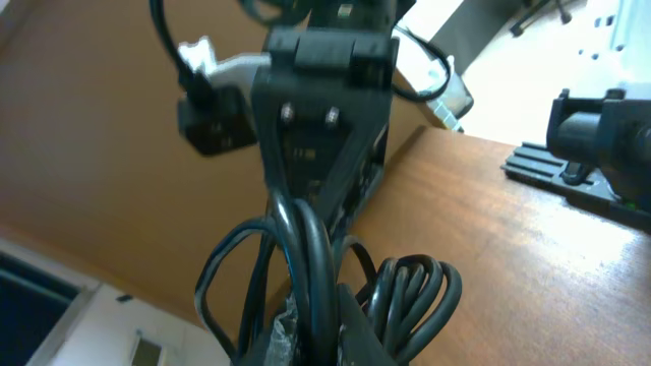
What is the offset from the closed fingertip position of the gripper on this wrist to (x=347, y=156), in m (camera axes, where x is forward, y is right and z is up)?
(0.051, 0.010, 0.046)

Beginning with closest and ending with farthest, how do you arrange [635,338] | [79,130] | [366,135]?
[366,135]
[635,338]
[79,130]

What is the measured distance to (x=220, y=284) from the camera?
87.6cm

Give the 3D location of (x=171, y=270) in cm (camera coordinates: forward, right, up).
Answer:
(82.2, -38.7, -21.8)

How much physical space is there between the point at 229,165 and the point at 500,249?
58.7cm

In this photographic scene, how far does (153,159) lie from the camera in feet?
2.413

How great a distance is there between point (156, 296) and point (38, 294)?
0.251m

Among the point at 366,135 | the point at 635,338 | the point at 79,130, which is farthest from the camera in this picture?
the point at 79,130

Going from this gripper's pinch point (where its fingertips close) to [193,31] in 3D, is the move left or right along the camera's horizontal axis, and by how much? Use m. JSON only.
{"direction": "left", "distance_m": 0.274}

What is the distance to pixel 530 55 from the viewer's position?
6.831 ft

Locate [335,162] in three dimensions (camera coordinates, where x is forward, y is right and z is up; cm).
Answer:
(16.2, 0.4, 1.1)

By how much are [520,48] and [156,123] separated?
2.378 m

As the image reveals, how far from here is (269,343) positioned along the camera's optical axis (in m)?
0.062

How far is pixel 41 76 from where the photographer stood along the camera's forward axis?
642mm

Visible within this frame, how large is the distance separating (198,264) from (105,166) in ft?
1.035

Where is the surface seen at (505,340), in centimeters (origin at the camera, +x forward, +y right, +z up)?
(40.1, 21.9, -19.2)

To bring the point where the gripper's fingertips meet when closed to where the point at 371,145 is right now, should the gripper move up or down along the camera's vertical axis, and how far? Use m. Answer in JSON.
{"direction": "up", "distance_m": 0.051}

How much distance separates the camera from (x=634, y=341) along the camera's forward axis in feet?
1.041

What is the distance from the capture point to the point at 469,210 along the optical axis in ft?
1.877

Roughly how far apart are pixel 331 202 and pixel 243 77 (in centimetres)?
9.7

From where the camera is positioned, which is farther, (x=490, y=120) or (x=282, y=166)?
(x=490, y=120)

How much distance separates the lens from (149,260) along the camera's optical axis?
2.627 feet

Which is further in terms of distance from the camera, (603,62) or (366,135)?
(603,62)

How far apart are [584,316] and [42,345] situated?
0.859 metres

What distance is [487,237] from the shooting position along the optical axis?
0.512 metres

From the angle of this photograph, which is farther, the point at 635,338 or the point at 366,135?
the point at 635,338

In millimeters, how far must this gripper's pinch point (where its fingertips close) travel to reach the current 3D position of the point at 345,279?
651
